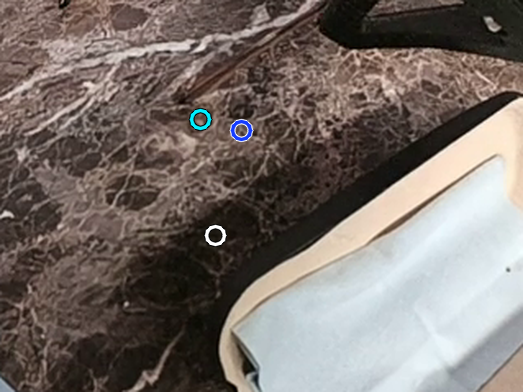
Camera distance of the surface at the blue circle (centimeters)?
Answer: 22.5
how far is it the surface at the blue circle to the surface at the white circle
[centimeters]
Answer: 4.6
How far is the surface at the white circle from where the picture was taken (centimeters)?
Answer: 20.6
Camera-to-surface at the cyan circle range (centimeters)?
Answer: 22.3
